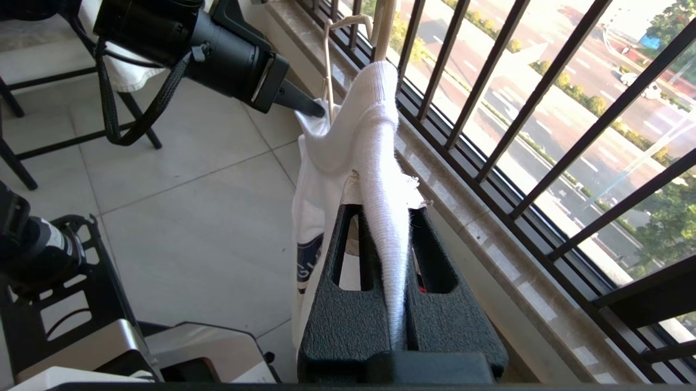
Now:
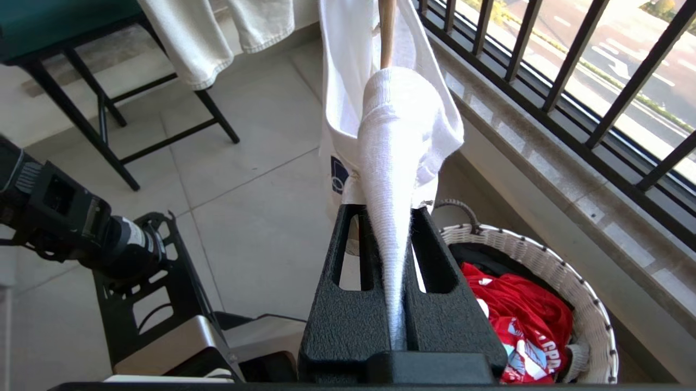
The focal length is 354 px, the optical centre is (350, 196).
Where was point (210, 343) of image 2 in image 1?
[132, 346]
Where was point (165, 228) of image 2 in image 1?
[85, 232]
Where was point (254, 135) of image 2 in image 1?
[179, 143]
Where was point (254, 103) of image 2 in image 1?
[180, 110]
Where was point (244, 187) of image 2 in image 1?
[164, 194]
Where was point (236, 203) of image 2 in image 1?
[154, 211]
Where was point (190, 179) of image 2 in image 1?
[102, 182]
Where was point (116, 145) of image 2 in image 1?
[11, 138]
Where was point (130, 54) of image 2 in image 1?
[39, 40]
